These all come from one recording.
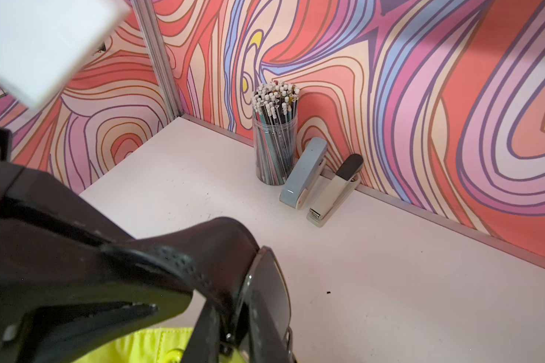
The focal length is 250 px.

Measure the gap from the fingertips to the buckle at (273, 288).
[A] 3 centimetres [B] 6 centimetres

[A] 3 centimetres

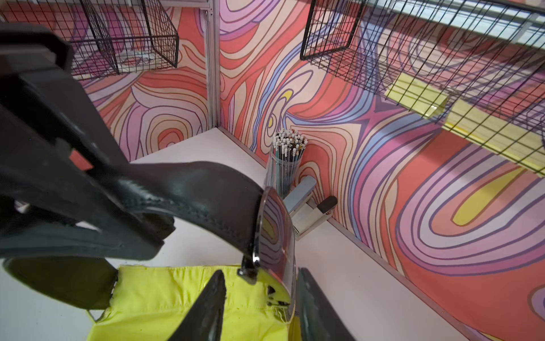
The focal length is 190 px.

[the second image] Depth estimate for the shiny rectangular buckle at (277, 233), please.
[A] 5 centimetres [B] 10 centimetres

[B] 10 centimetres

